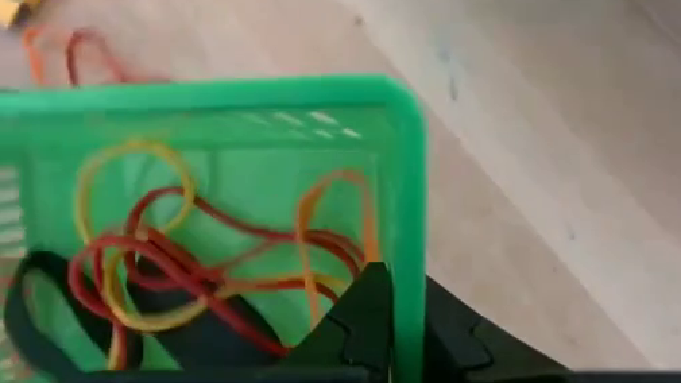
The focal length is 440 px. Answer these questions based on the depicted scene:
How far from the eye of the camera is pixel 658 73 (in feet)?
0.686

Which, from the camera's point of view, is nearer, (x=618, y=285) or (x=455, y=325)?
(x=455, y=325)

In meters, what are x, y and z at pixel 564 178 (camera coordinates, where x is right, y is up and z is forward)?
(0.106, 0.006, 0.207)

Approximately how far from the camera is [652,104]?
0.207 metres

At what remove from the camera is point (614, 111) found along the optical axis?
0.685 ft

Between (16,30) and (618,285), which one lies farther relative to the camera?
(16,30)

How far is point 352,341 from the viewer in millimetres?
65

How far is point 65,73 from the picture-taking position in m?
0.245

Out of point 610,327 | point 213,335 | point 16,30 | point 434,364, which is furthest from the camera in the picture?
point 16,30

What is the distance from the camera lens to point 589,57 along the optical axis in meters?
0.213

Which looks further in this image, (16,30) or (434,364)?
(16,30)

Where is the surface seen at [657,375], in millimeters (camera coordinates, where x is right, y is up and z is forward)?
(26, -15, 35)

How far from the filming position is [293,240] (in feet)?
0.553

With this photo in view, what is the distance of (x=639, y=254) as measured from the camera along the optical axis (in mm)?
199

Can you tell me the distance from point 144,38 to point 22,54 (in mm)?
76

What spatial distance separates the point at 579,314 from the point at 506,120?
97mm

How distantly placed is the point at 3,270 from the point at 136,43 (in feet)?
0.430

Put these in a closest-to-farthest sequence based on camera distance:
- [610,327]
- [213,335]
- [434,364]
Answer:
[434,364]
[213,335]
[610,327]

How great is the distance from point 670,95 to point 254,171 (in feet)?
0.649

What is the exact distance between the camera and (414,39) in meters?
0.224

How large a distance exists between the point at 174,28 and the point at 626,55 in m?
0.232

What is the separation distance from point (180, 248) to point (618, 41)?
22.4cm

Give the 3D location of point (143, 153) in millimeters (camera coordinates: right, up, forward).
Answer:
(-79, 15, 177)
